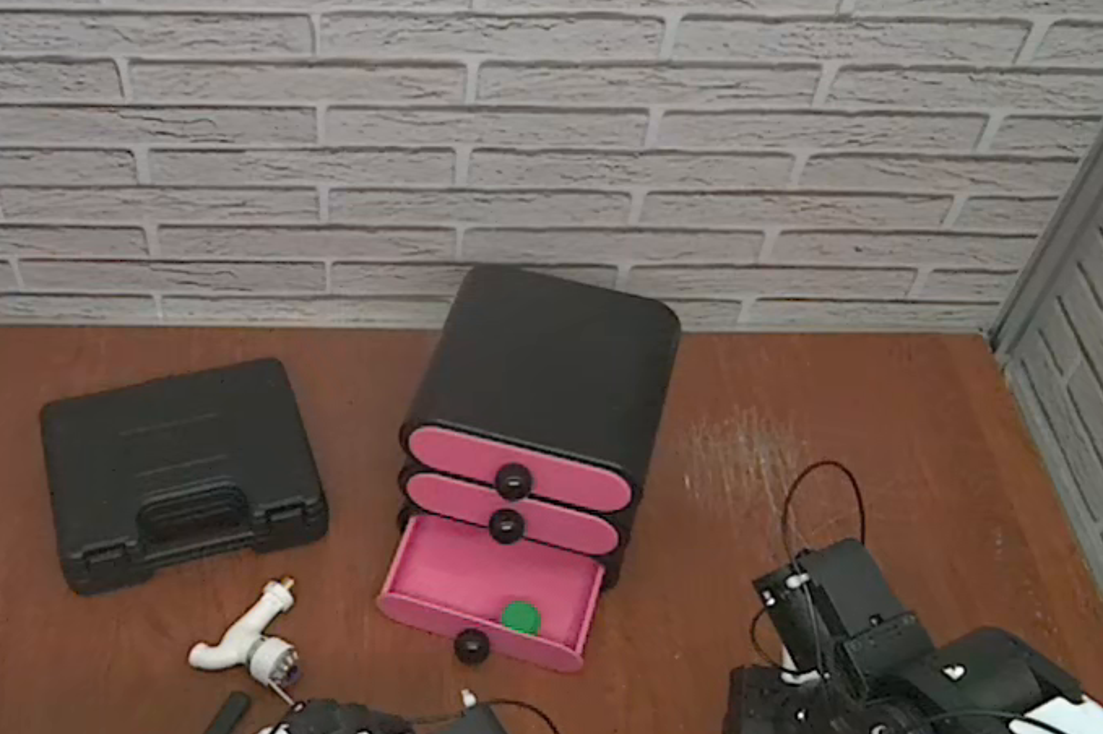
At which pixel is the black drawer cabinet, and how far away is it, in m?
(572, 369), 0.993 m
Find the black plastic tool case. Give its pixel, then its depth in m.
(197, 465), 1.049 m
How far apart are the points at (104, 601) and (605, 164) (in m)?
0.613
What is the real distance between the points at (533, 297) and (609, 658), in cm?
31.5
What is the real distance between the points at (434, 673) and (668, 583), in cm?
22.8
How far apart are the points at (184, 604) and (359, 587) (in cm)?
15.4
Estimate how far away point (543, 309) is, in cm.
101.5
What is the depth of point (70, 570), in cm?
100.4
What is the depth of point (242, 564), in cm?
104.6
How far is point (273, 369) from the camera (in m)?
1.124
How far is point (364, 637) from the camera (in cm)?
100.0
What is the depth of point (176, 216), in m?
1.161
